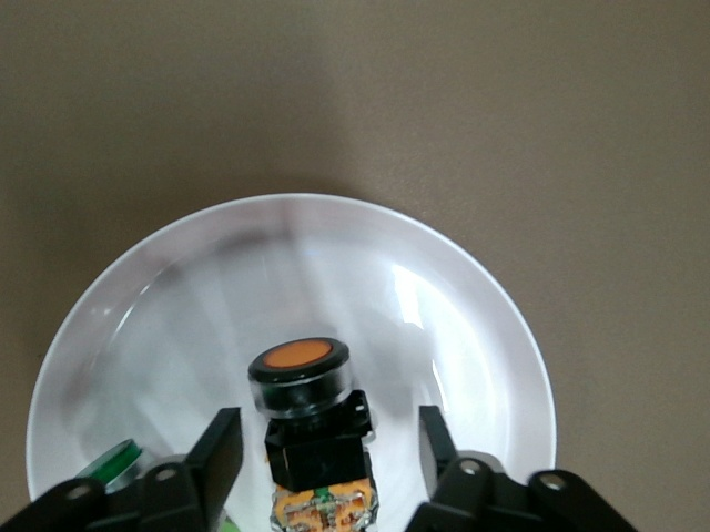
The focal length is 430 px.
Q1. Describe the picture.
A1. Black gripper fingers reach over a white plate holding an orange-topped push button and a green-topped part, on a plain brownish surface.

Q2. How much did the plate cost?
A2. I can't tell the plate's price from a photo.

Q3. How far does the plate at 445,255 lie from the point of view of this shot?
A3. 15.3 cm or so.

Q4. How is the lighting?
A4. Dim, with glare on the plate.

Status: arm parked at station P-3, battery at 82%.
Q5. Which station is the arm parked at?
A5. The arm is parked at station P-3.

